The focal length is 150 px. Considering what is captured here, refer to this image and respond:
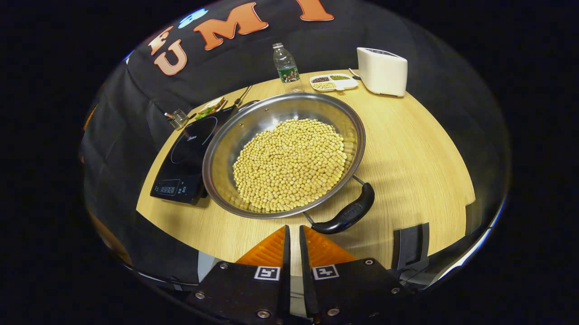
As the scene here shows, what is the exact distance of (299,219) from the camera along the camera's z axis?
195mm

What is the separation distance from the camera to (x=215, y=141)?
0.249m

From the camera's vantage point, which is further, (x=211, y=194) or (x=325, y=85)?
(x=325, y=85)

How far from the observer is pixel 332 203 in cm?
19.3

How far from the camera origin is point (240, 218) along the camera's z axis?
230mm

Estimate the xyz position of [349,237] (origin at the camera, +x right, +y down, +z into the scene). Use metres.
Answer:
(0.081, 0.087, 0.161)

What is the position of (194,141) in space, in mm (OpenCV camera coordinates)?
(-251, -112, 347)

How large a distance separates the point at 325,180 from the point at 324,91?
32.7 cm

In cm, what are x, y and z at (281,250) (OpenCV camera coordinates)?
(-0.3, 6.2, 9.8)

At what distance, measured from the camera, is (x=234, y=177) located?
0.810 feet

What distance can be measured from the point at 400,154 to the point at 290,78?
34.8cm

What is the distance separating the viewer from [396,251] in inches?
4.74

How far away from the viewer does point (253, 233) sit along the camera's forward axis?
0.208 metres

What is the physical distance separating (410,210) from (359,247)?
9.1cm

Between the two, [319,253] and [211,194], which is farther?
[211,194]

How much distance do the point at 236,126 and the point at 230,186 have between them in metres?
0.140

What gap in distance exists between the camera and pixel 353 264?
0.064m

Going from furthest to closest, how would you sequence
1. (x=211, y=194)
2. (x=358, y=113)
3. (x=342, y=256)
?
(x=358, y=113) → (x=211, y=194) → (x=342, y=256)

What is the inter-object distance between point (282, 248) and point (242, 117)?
0.275m

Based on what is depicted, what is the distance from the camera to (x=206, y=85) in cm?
61.1

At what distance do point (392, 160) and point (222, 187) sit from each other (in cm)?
27.3

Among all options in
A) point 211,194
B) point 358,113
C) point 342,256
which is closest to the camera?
point 342,256

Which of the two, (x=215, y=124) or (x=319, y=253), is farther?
(x=215, y=124)
